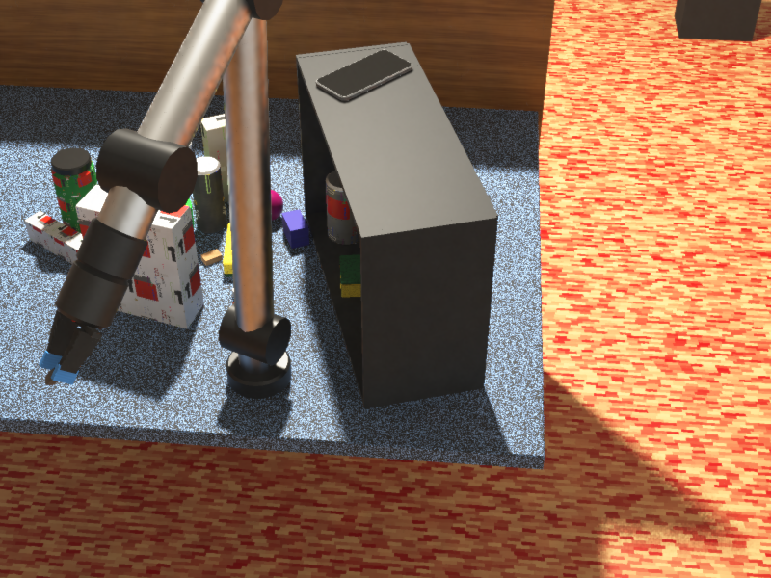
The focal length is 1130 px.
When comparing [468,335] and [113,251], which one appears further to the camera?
[468,335]

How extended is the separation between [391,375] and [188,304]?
370 millimetres

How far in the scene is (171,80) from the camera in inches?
49.55

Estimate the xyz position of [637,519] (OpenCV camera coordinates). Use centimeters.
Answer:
(53.1, 48.6, 238.4)

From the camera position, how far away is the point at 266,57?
1.408 m

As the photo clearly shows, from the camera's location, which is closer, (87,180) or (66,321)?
(66,321)

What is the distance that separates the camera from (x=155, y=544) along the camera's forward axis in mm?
2335

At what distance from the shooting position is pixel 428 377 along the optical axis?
167.7 centimetres

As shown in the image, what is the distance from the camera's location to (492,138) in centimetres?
224.1

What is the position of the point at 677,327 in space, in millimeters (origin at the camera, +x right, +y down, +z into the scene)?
(733, 95, 2834)

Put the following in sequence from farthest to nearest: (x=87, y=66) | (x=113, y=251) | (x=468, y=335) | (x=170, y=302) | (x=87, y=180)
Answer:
(x=87, y=66), (x=87, y=180), (x=170, y=302), (x=468, y=335), (x=113, y=251)

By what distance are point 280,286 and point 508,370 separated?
16.39 inches

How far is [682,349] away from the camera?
9.101 feet

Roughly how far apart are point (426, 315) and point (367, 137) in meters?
0.279

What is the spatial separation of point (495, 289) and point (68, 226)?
75.2cm

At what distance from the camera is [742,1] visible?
12.599 feet

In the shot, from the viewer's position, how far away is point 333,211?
192.5 centimetres
